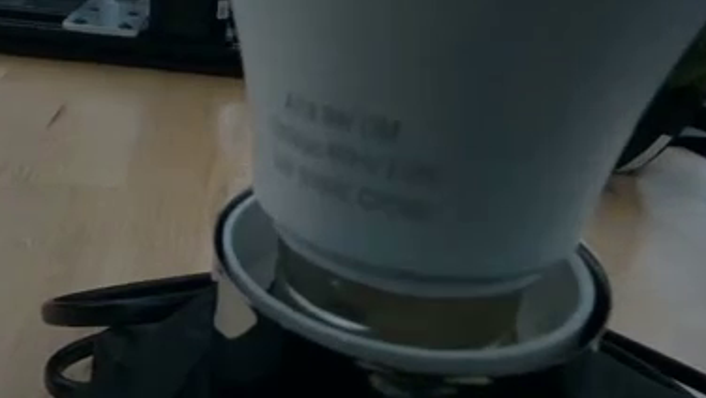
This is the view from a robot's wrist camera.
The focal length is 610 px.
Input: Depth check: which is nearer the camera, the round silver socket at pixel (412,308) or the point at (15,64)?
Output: The round silver socket at pixel (412,308)
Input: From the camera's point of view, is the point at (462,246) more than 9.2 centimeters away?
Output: No
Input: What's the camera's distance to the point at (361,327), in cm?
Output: About 7.2 centimeters
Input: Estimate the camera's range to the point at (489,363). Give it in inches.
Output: About 2.8 inches
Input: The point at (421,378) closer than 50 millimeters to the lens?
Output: No
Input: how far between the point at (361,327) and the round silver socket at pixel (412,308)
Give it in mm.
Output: About 6 millimeters
